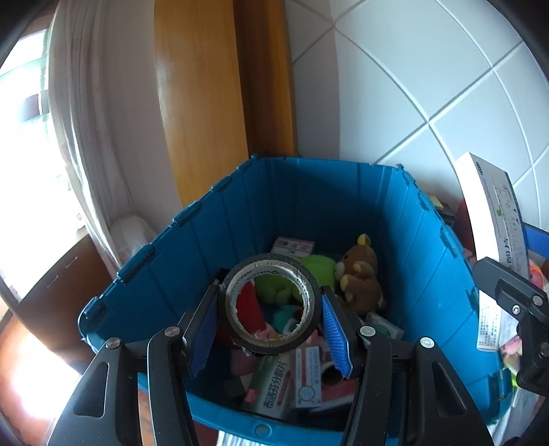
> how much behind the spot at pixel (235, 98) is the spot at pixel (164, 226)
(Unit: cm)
64.9 centimeters
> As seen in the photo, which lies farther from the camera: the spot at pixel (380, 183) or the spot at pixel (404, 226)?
the spot at pixel (380, 183)
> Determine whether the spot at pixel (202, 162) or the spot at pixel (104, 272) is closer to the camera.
the spot at pixel (202, 162)
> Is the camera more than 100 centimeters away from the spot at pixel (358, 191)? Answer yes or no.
no
